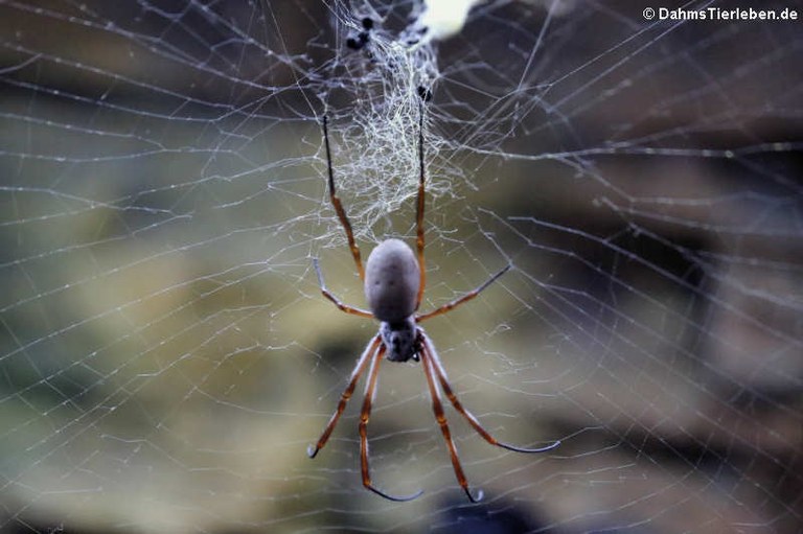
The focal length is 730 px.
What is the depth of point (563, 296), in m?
0.250
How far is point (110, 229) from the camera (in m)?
0.241
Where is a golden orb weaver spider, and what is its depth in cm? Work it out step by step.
Position in the image: (398, 332)
Edge pixels: (326, 119), (420, 492)
Apparent size = √((420 - 326)² + (492 - 119)²) = 385 px
True size ≈ 10.0 cm
Depth = focal length × true size / apparent size = 730 × 10.0 / 385 = 19.0 cm
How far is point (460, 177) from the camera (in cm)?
23.2
